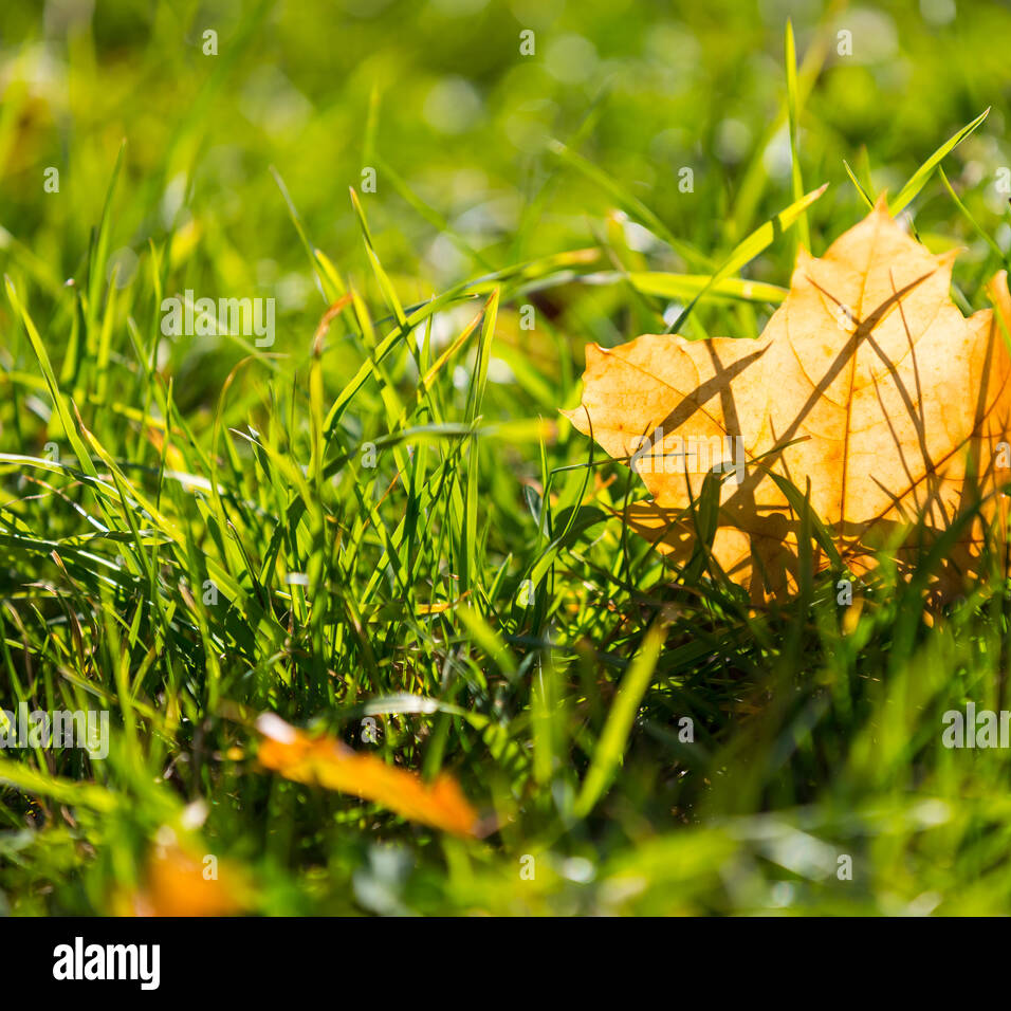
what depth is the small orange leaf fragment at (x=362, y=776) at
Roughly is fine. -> The small orange leaf fragment at (x=362, y=776) sits about 34 centimetres away.
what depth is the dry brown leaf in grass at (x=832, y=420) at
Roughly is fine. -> The dry brown leaf in grass at (x=832, y=420) sits about 40 centimetres away.
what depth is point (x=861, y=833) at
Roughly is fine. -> Point (x=861, y=833) sits about 34 centimetres away.
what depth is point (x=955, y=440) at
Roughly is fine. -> Point (x=955, y=440) sits about 39 centimetres away.
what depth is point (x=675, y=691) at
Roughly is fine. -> Point (x=675, y=691) sits about 40 centimetres away.
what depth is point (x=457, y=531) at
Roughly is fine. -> Point (x=457, y=531) sits about 40 centimetres away.
